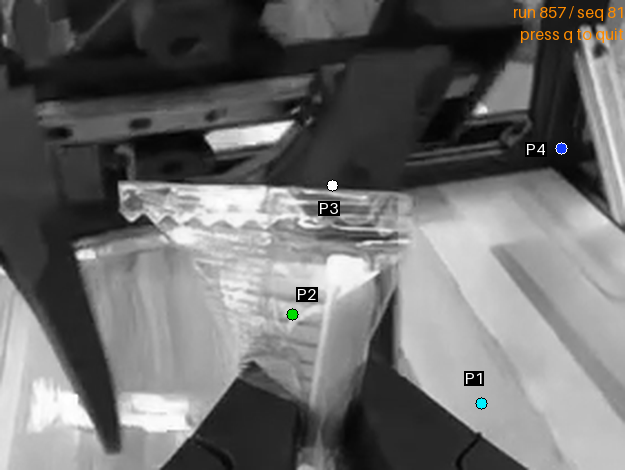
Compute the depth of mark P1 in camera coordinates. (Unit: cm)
38.2
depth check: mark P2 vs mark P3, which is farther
mark P3
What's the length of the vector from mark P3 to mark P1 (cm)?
24.5
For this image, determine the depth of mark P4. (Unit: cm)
58.4
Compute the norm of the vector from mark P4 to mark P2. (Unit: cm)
53.4
